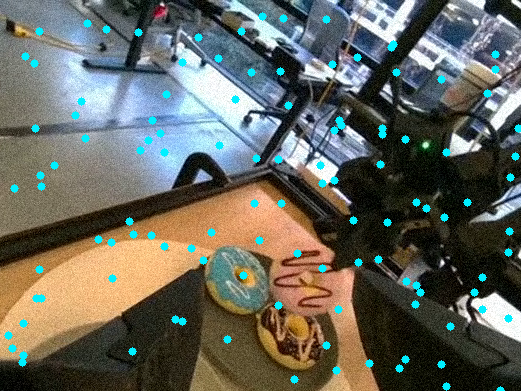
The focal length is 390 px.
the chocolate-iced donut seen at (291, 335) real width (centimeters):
7.9
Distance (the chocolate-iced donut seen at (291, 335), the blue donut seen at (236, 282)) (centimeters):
8.4
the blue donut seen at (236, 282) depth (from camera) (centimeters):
43.7
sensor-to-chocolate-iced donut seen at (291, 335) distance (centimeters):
42.5
